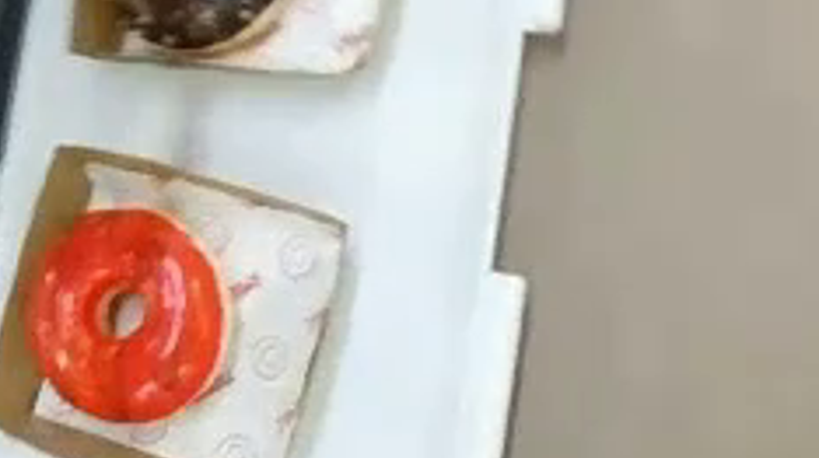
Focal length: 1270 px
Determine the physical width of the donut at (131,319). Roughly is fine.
About 9 centimeters.

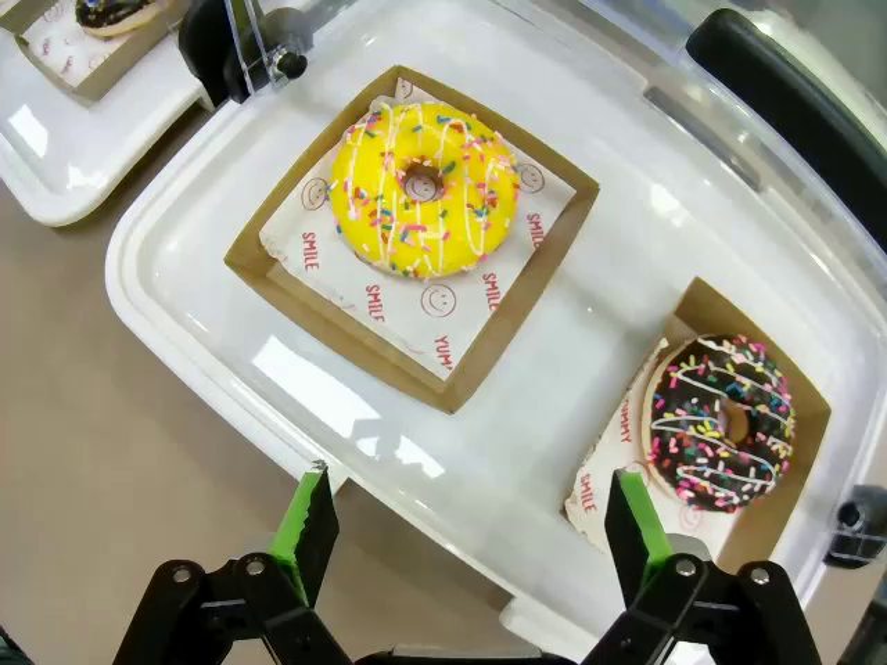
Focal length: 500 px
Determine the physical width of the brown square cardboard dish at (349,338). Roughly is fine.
About 14 centimeters.

